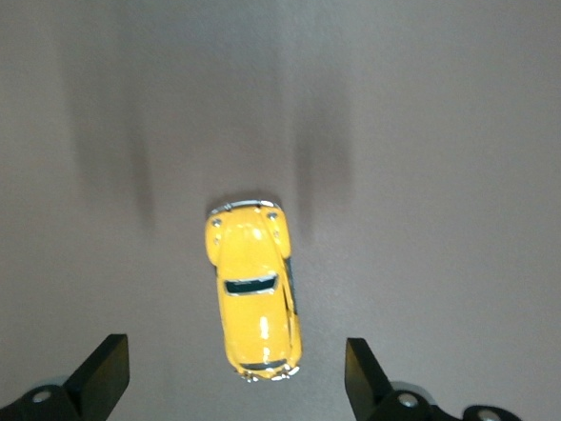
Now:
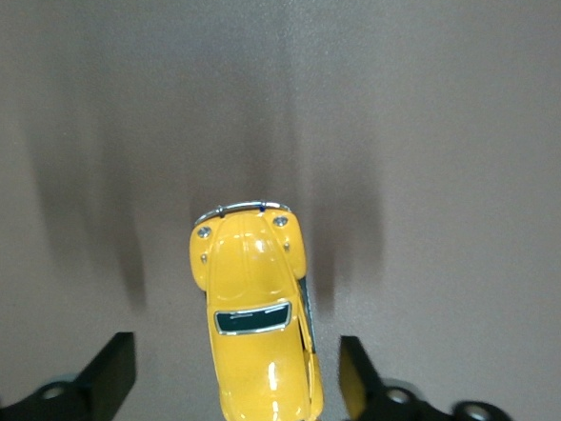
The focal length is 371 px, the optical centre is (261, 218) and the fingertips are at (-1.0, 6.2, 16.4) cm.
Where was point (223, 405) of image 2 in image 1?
[228, 348]
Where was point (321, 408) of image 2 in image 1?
[300, 355]
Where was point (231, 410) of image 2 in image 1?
[234, 353]
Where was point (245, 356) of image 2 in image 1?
[244, 311]
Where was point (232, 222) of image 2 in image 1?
[237, 216]
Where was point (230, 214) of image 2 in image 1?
[235, 210]
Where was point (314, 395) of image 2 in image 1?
[294, 344]
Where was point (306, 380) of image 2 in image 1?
[288, 331]
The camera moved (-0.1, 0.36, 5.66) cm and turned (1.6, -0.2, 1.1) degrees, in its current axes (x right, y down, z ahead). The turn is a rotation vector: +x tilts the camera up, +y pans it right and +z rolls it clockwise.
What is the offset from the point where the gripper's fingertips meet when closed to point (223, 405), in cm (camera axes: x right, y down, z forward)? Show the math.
Same point in image 1: (228, 348)
Lens distortion: small
Without the rotation = (228, 348) rotated by (-1.6, 0.2, -1.1) degrees = (232, 360)
Shift in y = 360 − 405 = -45 px
Pixels from centre = 360 − 218 = 142 px
Depth = (focal length × move down − pixels from centre × move ahead) ÷ shift = (371 × 0.36 − 142 × 5.66) ÷ (-45) = (133.56 − 803.72) ÷ (-45) = -670.16 ÷ (-45) = 14.9 cm
Right of the camera = (x − centre x) × depth ÷ focal length = (223 − 261) × 14.9 ÷ 371 = -1.5 cm
Down from the camera = (y − centre y) × depth ÷ focal length = (405 − 218) × 14.9 ÷ 371 = 7.5 cm
From the fingertips = (right, down, depth) − fingertips = (-1.5, 7.5, 14.9) − (-1.0, 6.2, 16.4) = (-0.5, 1.3, -1.5) cm
Is that point where the fingertips would close? maybe
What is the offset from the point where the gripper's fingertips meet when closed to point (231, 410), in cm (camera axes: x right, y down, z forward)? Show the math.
Same point in image 1: (234, 353)
Lens distortion: small
Without the rotation = (234, 353) rotated by (-1.6, 0.2, -1.1) degrees = (238, 365)
Shift in y = 365 − 410 = -45 px
Pixels from centre = 365 − 218 = 147 px
Depth = (focal length × move down − pixels from centre × move ahead) ÷ shift = (371 × 0.36 − 147 × 5.66) ÷ (-45) = (133.56 − 832.02) ÷ (-45) = -698.46 ÷ (-45) = 15.5 cm
Right of the camera = (x − centre x) × depth ÷ focal length = (231 − 261) × 15.5 ÷ 371 = -1.3 cm
Down from the camera = (y − centre y) × depth ÷ focal length = (410 − 218) × 15.5 ÷ 371 = 8.0 cm
From the fingertips = (right, down, depth) − fingertips = (-1.3, 8.0, 15.5) − (-1.0, 6.2, 16.4) = (-0.3, 1.8, -0.9) cm
Is that point where the fingertips would close? no
